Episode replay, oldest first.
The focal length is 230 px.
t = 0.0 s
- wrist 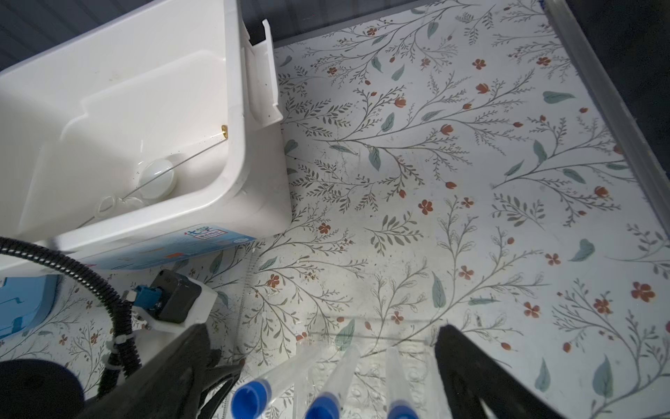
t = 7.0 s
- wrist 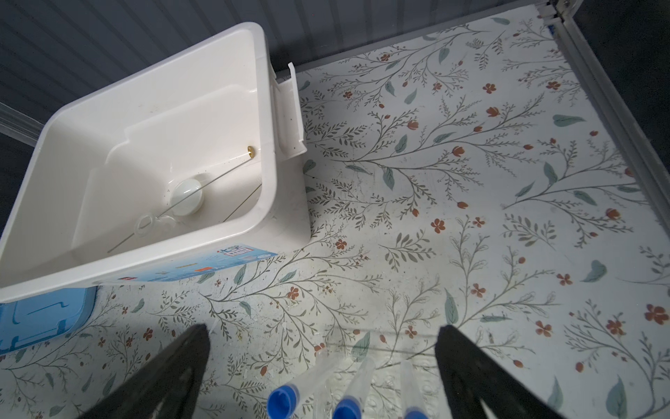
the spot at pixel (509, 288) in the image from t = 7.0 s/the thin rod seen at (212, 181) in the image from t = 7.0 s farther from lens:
The thin rod seen at (212, 181) in the image from t = 7.0 s.
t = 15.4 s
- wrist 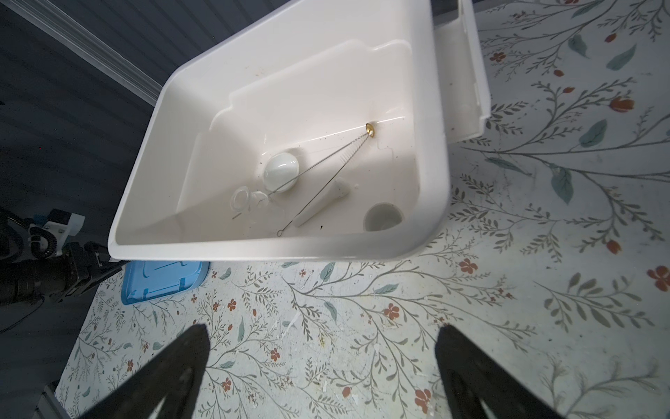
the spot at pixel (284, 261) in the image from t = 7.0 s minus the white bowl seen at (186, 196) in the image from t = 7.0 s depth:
-6.5cm.
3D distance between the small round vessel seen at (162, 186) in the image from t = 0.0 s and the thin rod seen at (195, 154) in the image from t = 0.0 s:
6.9cm.
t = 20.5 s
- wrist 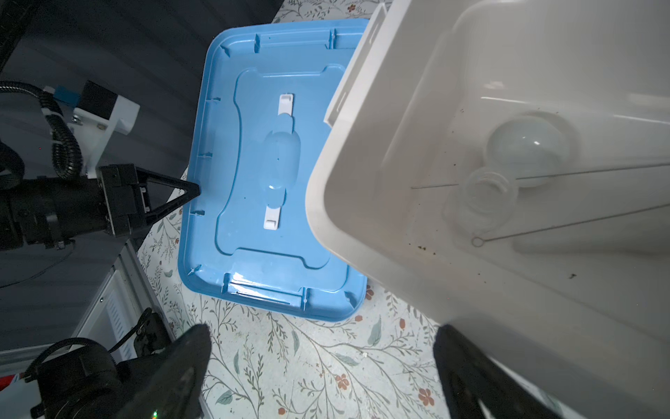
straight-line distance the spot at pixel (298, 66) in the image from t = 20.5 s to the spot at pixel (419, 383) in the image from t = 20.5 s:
36.4cm.
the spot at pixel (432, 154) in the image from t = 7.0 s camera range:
33.3cm.
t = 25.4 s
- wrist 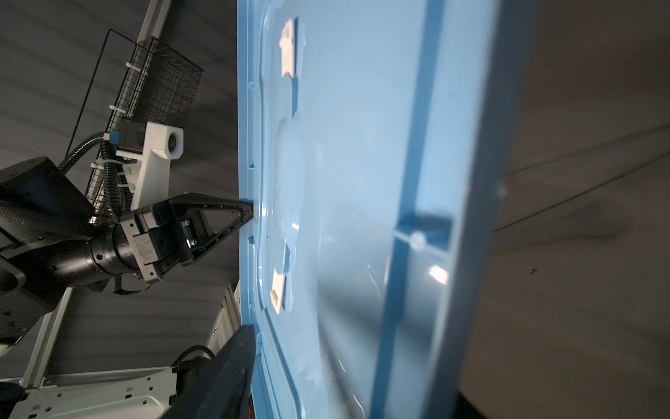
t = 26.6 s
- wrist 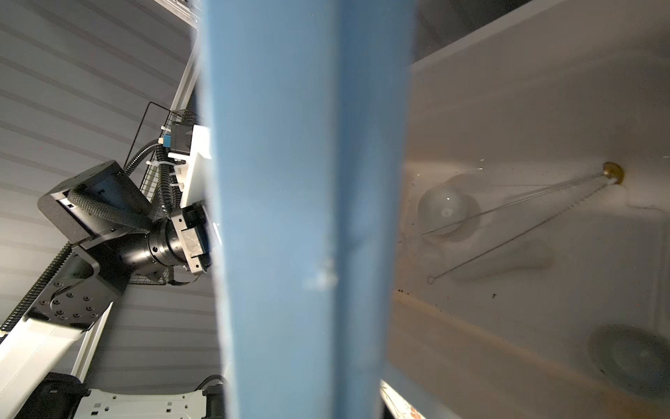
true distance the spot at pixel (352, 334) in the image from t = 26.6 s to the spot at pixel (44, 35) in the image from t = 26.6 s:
78.8cm.
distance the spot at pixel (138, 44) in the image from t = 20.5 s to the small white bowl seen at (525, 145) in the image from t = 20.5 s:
58.9cm.
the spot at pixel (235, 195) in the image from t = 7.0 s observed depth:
40.3cm.
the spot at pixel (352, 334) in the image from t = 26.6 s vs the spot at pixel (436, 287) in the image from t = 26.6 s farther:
The spot at pixel (436, 287) in the image from t = 26.6 s.
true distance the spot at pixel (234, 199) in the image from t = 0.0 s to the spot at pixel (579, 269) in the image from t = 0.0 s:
33.0cm.
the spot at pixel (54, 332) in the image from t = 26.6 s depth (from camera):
26.3cm.
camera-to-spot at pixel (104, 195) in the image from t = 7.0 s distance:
34.9cm.
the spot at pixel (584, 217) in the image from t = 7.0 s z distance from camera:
26.0cm.
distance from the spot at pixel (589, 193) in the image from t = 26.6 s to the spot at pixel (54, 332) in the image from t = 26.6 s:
56.9cm.
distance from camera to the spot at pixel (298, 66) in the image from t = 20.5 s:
30.2cm.
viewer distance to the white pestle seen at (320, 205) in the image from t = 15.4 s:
33.9cm.
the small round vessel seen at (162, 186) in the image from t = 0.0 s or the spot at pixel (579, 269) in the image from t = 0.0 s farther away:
The small round vessel seen at (162, 186) in the image from t = 0.0 s.
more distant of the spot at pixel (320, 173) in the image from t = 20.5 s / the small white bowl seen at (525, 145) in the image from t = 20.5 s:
The small white bowl seen at (525, 145) in the image from t = 20.5 s.
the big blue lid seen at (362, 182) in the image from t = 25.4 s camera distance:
7.1cm.
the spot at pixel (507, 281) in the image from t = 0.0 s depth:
24.3cm.
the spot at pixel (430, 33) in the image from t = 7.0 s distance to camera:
40.7cm.
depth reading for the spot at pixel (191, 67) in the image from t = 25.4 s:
54.9cm.
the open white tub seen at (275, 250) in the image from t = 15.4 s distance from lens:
14.0cm.
